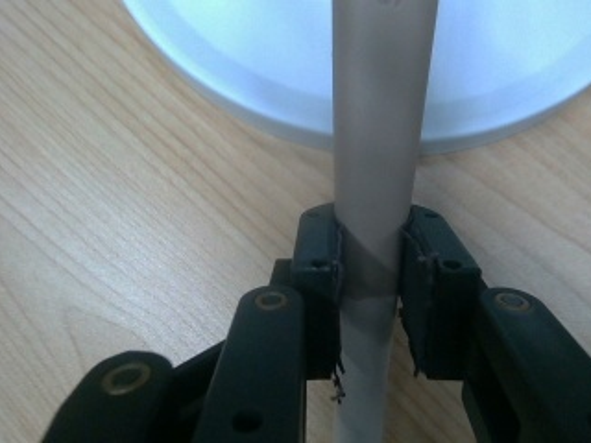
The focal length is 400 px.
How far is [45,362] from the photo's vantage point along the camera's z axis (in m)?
0.130

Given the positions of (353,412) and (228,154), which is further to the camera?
(228,154)

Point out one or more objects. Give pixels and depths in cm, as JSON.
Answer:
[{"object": "spoon", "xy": [372, 211], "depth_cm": 8.2}]

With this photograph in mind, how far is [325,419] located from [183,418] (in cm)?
4.8

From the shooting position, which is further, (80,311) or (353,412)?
(80,311)

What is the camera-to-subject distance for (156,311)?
13.0 centimetres

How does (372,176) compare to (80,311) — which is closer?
(372,176)

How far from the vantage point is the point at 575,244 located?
0.122 metres

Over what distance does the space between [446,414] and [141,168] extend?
12.4 cm

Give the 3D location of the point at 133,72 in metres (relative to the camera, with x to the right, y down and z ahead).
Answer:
(-0.056, -0.052, 0.145)

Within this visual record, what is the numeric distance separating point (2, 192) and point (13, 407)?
2.67 inches

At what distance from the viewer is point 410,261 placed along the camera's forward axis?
85 mm

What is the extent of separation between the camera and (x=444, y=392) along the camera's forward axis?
11.8cm

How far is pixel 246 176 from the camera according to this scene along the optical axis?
0.442 feet

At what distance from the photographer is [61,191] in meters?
0.139

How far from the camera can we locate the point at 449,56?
0.126 meters

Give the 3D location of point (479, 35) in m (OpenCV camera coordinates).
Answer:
(0.060, -0.061, 0.126)

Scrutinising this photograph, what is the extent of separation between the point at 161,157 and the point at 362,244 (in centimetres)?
8.3
